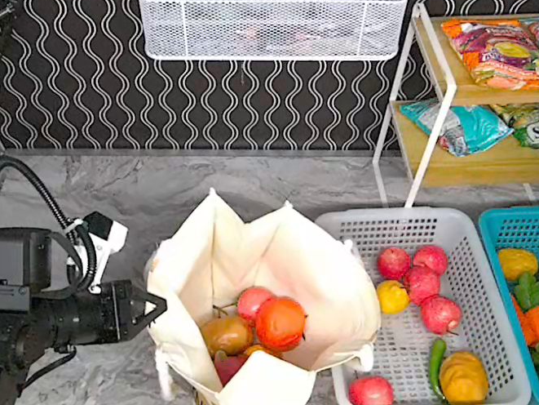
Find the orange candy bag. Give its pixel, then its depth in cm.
(502, 54), 83.2 cm
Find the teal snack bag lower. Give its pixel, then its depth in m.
(458, 131), 1.010 m
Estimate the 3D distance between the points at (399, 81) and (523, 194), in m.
0.34
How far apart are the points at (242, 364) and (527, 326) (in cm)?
53.5
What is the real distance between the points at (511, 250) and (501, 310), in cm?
17.9
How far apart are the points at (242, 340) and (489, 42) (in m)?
0.54
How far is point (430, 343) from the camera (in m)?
0.96
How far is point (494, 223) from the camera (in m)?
1.00
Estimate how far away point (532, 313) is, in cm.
97.0
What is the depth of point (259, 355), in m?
0.65
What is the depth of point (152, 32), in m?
0.90
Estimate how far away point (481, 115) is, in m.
1.01
